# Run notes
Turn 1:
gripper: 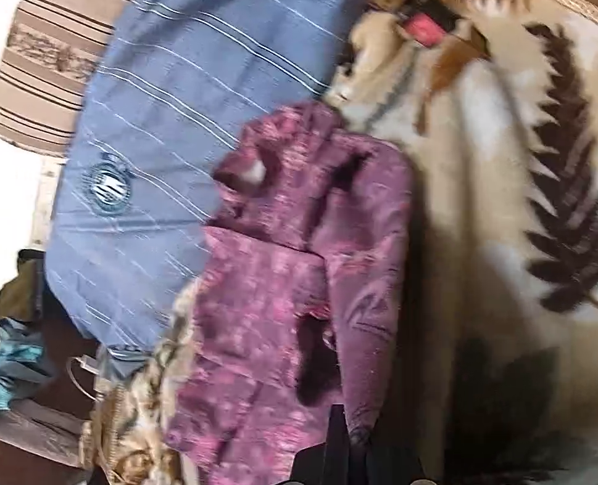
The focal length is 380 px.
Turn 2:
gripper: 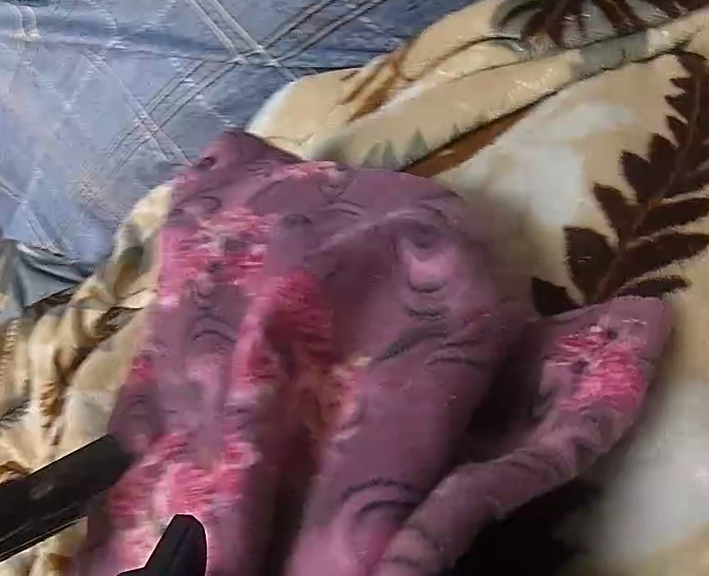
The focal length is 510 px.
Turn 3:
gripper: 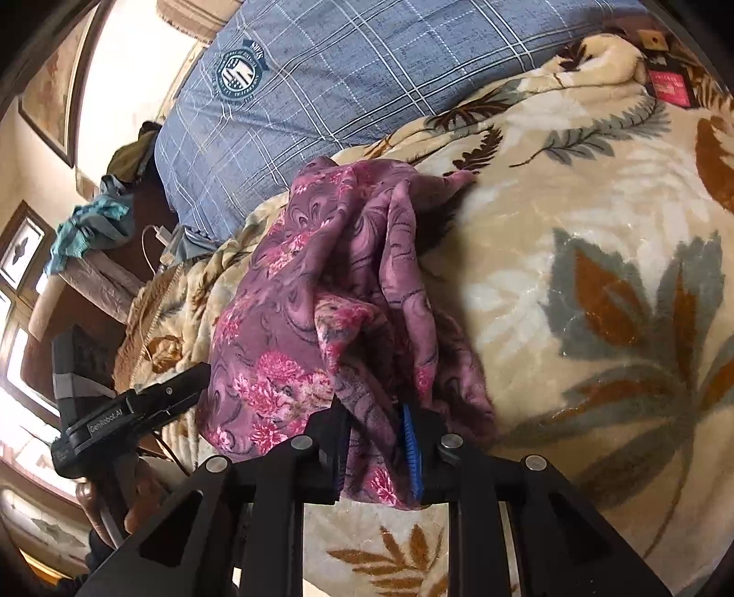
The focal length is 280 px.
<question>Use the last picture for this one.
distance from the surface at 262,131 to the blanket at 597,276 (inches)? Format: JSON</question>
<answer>{"result_in": 21.0}</answer>
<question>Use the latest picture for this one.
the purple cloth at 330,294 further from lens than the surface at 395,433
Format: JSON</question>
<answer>{"result": true}</answer>
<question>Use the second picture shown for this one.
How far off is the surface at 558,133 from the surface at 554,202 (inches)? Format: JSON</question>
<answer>{"result_in": 1.4}</answer>
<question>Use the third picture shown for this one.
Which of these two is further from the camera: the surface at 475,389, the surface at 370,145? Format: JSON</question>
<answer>{"result": "surface at 370,145"}</answer>
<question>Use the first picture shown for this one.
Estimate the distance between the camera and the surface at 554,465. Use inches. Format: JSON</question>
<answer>{"result_in": 4.6}</answer>
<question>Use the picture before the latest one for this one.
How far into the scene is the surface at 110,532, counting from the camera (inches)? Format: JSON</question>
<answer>{"result_in": 5.9}</answer>
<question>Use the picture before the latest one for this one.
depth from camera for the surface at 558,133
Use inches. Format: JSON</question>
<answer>{"result_in": 6.7}</answer>
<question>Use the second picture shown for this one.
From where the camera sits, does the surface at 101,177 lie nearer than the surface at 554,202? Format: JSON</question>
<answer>{"result": false}</answer>
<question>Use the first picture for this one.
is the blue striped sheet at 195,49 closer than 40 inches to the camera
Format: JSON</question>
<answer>{"result": true}</answer>
